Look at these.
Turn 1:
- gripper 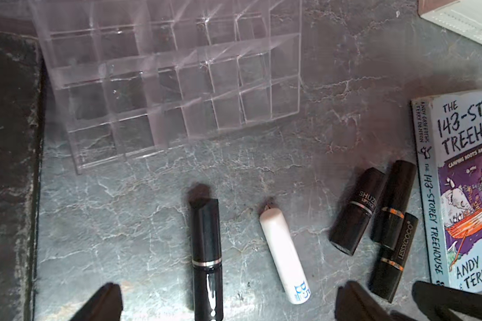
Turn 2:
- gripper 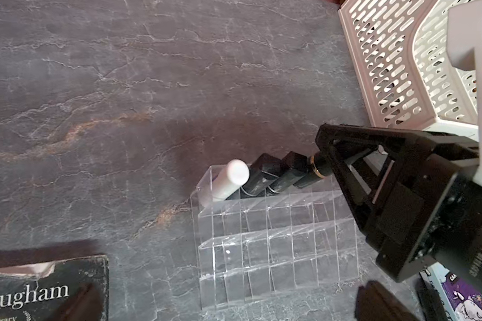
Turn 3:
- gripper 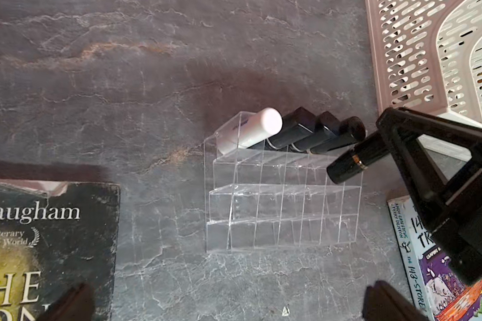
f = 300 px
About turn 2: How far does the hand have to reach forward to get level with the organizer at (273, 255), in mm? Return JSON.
{"result_mm": 152}
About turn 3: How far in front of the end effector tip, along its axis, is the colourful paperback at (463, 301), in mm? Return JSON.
{"result_mm": 176}
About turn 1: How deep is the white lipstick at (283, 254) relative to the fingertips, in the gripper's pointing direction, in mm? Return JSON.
{"result_mm": 102}
